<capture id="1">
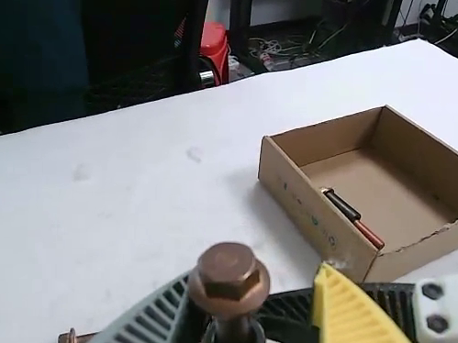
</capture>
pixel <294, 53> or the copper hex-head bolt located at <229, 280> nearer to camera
copper hex-head bolt located at <229, 280>
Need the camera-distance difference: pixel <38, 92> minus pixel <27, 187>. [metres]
0.22
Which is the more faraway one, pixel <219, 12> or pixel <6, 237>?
pixel <219, 12>
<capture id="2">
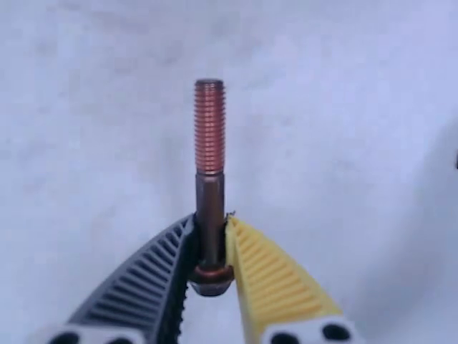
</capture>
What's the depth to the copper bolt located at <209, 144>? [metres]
0.11
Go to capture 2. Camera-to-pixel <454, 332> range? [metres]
0.25
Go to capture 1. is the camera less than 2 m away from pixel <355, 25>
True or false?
false
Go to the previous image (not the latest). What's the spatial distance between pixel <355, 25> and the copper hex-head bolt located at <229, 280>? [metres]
2.58
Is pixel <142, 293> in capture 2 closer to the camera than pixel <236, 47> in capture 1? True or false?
true
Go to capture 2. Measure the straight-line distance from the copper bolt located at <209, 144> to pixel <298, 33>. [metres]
0.07
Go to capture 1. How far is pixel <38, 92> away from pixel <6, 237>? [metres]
0.35
